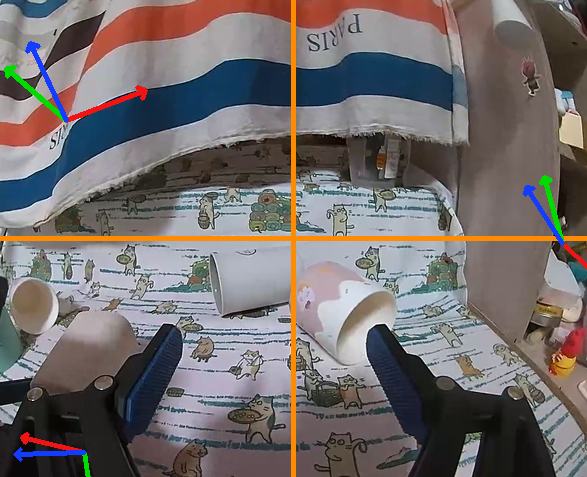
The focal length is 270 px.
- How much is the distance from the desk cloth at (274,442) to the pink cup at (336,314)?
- approximately 11.9 centimeters
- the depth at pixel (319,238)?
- approximately 40.2 centimeters
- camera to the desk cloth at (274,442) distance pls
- approximately 15.7 centimeters
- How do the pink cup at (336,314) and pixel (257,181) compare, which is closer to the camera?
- the pink cup at (336,314)
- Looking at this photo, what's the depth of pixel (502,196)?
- approximately 28.3 centimeters
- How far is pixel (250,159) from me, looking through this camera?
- approximately 52.2 centimeters
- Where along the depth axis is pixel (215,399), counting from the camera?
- approximately 19.4 centimeters
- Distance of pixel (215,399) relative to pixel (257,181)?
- approximately 33.8 centimeters
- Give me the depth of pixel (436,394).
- approximately 6.3 centimeters
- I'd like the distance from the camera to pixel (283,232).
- approximately 40.0 centimeters
